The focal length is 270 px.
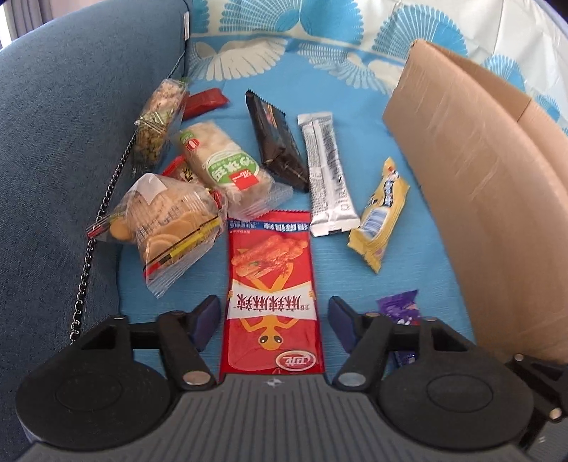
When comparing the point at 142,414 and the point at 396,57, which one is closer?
the point at 142,414

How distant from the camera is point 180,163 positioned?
0.739 feet

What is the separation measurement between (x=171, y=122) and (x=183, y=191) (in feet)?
0.315

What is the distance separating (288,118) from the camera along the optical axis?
0.288m

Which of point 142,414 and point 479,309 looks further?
point 479,309

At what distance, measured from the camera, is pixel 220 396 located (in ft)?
0.175

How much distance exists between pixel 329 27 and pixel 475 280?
476 millimetres

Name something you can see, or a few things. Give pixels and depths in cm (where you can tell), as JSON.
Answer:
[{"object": "chain", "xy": [105, 201]}, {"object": "red packet", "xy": [273, 284], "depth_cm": 17.0}]

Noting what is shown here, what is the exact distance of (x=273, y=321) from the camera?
0.154m

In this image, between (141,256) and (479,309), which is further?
(479,309)

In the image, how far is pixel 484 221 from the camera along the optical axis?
16.0 cm

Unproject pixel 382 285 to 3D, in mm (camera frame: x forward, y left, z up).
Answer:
(189, -81, -37)

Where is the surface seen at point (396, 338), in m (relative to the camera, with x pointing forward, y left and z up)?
(0.087, -0.045, -0.038)

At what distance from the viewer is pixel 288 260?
182 mm

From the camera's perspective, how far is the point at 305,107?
0.995 feet

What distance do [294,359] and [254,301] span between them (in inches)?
1.72

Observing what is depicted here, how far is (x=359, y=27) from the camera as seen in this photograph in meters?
0.367

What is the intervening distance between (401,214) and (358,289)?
9.4cm
